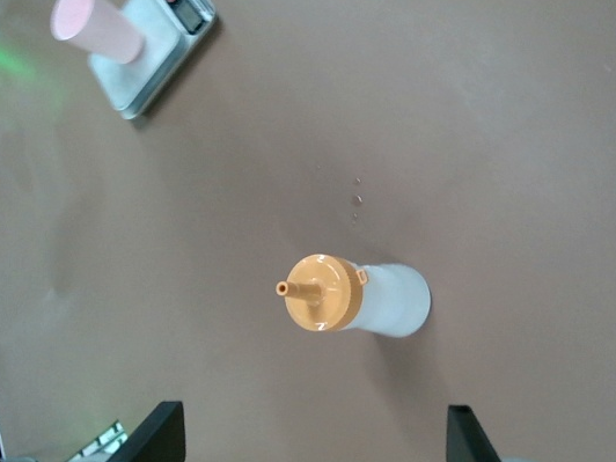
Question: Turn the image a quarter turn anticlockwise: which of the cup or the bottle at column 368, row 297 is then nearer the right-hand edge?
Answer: The bottle.

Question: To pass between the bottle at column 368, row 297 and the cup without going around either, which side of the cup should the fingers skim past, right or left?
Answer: Right.

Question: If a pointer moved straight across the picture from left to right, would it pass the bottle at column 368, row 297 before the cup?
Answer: No.

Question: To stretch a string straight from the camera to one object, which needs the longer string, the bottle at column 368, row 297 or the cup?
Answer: The cup.

